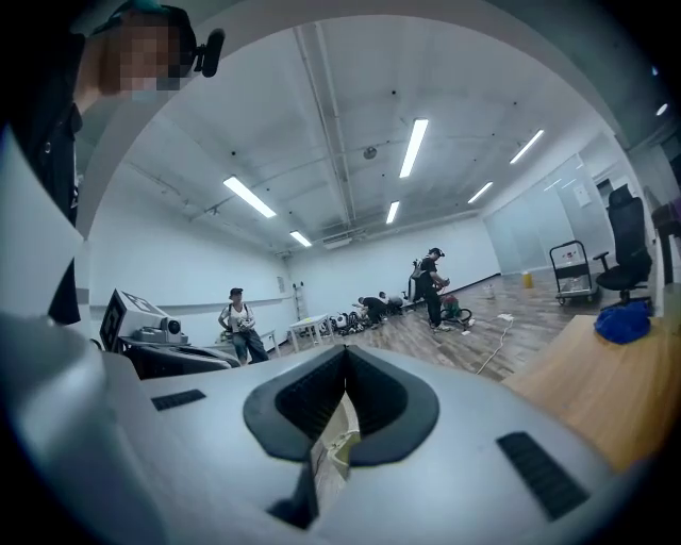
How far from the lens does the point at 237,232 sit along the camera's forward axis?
350.7cm

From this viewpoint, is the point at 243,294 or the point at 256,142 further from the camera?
the point at 243,294

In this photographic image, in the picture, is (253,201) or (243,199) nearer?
(253,201)

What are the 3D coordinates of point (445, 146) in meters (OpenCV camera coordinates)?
(2.376, -2.828, 2.892)

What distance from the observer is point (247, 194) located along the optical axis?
6.752 feet

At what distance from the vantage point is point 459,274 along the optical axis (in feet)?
17.081

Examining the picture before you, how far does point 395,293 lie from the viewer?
547.6cm

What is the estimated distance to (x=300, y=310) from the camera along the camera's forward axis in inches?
230.02

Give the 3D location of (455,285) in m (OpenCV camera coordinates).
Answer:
(4.083, 0.748, 5.181)

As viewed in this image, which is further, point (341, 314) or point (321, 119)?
point (341, 314)

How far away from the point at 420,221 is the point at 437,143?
277.0 centimetres

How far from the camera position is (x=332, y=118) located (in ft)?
5.932

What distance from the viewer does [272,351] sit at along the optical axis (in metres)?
3.823

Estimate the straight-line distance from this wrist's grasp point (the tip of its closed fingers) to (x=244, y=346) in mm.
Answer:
2546

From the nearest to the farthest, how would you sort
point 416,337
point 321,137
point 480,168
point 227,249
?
point 321,137, point 416,337, point 227,249, point 480,168

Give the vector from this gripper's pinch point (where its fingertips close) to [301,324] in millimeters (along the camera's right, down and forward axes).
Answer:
(-812, 1055, 2756)

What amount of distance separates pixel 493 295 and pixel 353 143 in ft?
14.715

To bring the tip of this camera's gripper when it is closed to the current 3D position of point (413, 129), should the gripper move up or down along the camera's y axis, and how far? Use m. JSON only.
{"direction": "up", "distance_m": 1.812}

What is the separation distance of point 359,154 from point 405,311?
466.3 centimetres

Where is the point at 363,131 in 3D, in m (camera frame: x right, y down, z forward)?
(0.319, -2.340, 2.298)

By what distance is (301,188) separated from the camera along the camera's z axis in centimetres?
318.8

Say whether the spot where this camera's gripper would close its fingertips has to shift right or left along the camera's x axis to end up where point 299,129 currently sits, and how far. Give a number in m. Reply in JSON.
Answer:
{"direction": "left", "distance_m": 0.656}

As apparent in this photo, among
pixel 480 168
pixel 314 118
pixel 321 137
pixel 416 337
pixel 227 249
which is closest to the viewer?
pixel 314 118

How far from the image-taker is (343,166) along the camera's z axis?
294.8 cm

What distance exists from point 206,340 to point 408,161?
4618 millimetres

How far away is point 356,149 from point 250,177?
73.55 inches

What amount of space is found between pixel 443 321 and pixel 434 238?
3.667m
